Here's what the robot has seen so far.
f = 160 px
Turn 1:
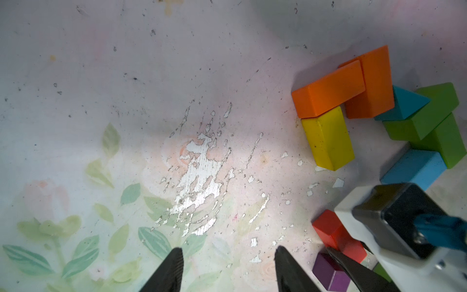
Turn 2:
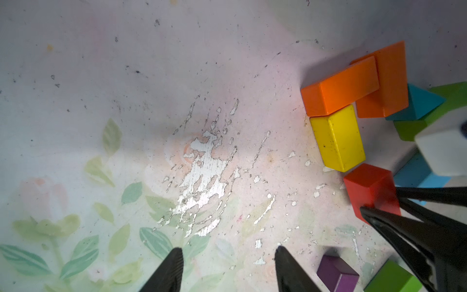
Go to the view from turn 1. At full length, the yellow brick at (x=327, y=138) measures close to 0.058m.
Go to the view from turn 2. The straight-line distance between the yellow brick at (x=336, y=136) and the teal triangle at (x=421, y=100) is 0.099m.
